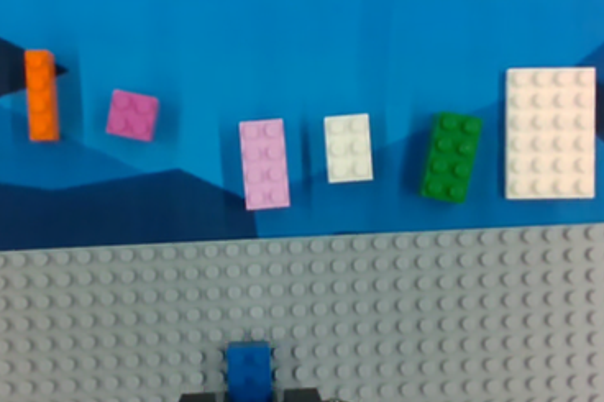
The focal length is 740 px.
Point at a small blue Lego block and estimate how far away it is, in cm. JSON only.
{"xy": [251, 374], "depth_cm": 27.1}
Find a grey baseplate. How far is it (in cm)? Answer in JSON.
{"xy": [547, 345], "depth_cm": 28.4}
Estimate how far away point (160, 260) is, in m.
0.282
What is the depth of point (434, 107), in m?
0.281
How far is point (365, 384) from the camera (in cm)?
28.4
